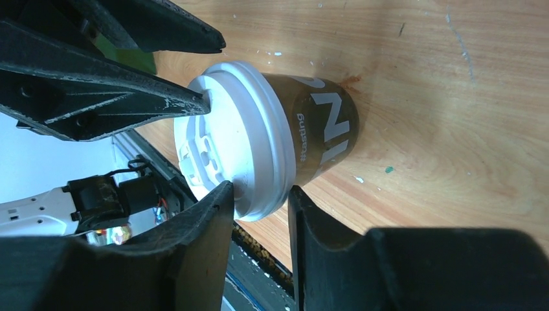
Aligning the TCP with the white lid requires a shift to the left.
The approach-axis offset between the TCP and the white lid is 0.6cm.
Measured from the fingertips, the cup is 4.0cm away.
